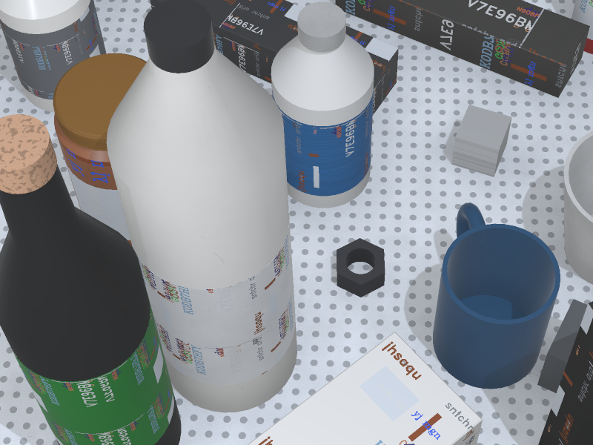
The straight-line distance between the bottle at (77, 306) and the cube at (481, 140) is 14.5 inches.
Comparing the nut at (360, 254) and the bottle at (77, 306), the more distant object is the nut.
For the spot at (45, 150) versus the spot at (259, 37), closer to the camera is the spot at (45, 150).
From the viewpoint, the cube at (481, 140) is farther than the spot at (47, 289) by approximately 10.8 inches.
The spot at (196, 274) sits 24.3 inches from the camera.
